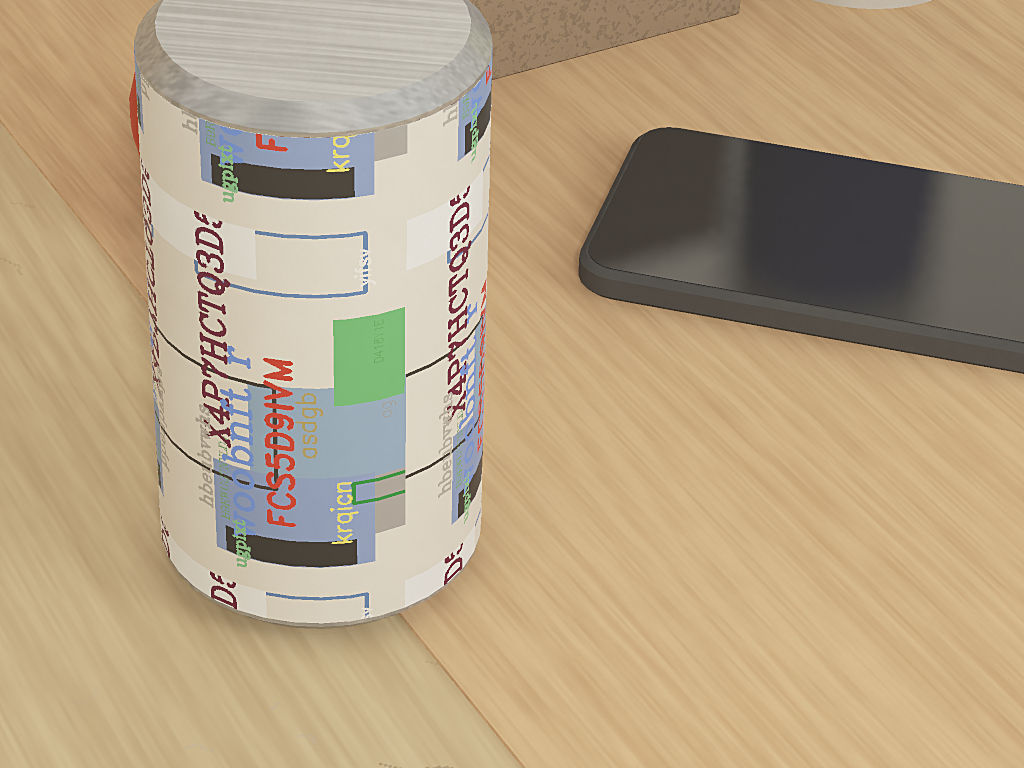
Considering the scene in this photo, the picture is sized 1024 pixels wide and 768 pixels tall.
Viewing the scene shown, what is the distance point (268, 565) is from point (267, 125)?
0.328ft

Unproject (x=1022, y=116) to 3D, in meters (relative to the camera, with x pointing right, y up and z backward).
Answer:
(0.131, 0.069, -0.767)

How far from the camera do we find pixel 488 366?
2.204ft

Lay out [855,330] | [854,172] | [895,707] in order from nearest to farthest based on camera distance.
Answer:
[895,707]
[855,330]
[854,172]

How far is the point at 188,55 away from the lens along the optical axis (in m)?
0.538

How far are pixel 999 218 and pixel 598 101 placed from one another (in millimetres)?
114

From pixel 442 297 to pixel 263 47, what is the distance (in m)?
0.058

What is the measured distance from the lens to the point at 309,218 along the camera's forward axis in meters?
0.535

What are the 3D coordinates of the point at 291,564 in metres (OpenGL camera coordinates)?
(-0.043, -0.035, -0.583)

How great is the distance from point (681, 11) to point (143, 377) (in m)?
0.205

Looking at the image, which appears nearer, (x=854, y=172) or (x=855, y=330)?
(x=855, y=330)

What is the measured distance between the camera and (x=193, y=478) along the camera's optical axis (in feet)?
1.910

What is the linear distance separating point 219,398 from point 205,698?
0.200 feet

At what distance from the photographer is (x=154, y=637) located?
596 mm

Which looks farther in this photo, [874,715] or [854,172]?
[854,172]

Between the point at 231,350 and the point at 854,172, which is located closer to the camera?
the point at 231,350

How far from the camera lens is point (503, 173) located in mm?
738

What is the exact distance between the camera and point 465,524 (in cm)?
60.1

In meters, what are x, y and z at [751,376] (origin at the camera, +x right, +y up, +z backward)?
(0.054, 0.002, -0.671)

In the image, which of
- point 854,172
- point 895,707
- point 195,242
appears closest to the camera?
point 195,242

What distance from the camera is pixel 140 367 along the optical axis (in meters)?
0.670

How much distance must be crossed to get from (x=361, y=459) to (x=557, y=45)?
237 millimetres

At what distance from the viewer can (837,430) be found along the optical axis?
65.6 centimetres
